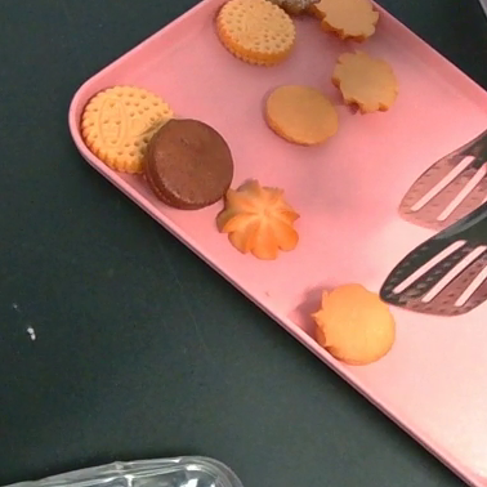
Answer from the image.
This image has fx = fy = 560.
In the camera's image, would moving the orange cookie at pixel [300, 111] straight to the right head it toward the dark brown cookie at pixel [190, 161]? no
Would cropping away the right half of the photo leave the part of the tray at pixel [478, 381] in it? no
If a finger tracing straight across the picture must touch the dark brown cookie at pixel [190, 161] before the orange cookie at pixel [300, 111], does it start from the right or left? left
